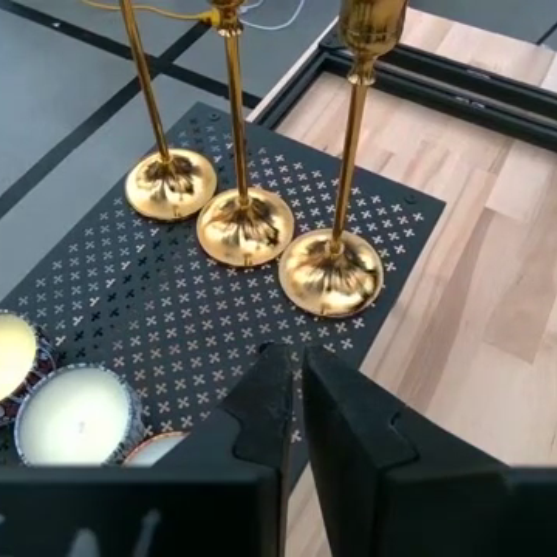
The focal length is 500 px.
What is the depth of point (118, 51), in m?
2.032
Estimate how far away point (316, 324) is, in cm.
31.2
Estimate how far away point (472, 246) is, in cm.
50.4
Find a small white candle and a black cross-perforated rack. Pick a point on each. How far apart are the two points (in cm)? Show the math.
Small white candle: pixel (79, 427), depth ≈ 24.7 cm
Black cross-perforated rack: pixel (144, 310), depth ≈ 32.1 cm
Difference in the image plane ≈ 5.7 cm
Depth difference = 32.1 − 24.7 = 7.4 cm
Total distance = √(difference in the image plane² + depth difference²) = √(5.7² + 7.4²) = 9.3 cm
